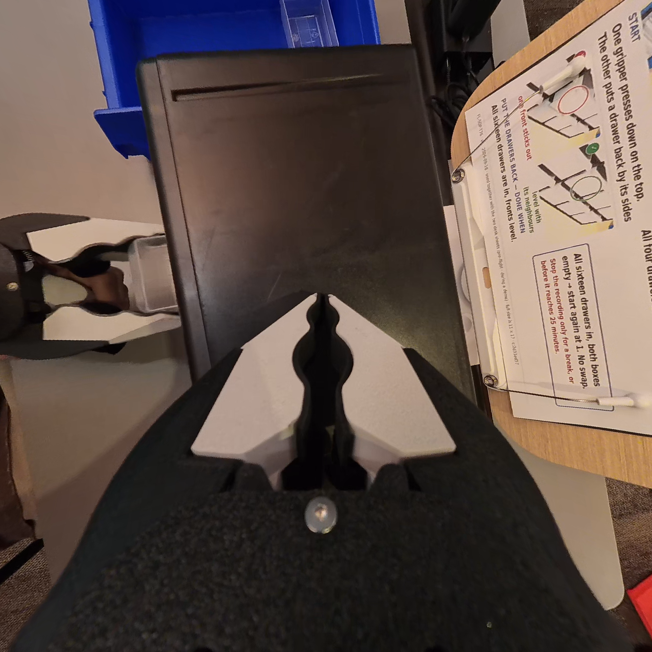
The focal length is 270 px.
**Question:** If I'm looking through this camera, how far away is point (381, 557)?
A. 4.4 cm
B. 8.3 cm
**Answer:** A.

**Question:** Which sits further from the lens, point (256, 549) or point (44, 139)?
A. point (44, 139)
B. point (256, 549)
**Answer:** A.

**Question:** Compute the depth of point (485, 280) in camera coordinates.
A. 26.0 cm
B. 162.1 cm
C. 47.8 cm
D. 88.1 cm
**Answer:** A.

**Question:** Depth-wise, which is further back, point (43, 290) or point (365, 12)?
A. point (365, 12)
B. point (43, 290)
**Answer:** A.

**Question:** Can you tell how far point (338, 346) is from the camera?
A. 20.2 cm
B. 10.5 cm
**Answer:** B.

